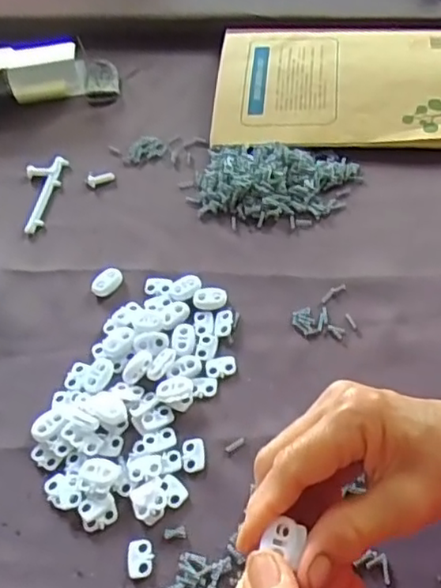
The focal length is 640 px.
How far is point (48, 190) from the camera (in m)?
0.486
